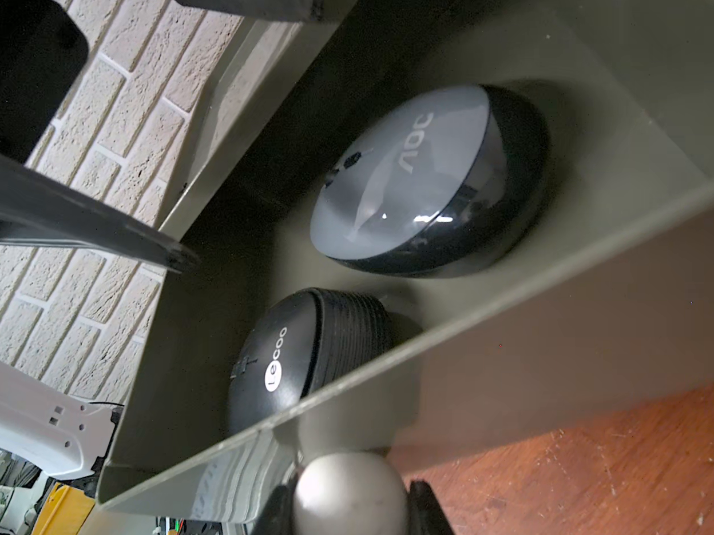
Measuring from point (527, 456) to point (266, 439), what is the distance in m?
0.183

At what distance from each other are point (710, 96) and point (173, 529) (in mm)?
584

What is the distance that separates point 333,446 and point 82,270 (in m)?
0.711

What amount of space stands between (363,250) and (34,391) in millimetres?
453

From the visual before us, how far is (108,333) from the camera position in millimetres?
689

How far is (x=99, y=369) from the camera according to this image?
70.1cm

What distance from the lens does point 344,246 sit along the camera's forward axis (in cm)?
13.7

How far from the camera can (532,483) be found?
20.7cm

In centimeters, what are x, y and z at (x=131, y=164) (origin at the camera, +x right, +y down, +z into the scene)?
(-36.3, -15.2, 62.6)

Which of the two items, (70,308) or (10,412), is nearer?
(10,412)

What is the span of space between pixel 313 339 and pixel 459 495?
0.563 feet

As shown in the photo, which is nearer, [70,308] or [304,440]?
[304,440]

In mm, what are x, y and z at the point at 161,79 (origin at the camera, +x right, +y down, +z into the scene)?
(-302, -269, 607)

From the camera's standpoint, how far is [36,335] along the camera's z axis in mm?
644

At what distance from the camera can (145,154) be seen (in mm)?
628

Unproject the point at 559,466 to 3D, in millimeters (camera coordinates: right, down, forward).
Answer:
(109, 100, 202)

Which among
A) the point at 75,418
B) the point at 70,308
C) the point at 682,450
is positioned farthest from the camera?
the point at 70,308

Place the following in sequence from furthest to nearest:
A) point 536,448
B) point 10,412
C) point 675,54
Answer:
point 10,412
point 536,448
point 675,54

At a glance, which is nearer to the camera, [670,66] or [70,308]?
[670,66]

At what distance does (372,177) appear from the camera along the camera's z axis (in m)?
0.137

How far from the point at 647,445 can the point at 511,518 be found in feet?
0.256

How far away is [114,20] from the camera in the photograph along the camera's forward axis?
0.566 meters

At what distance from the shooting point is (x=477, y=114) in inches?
4.44
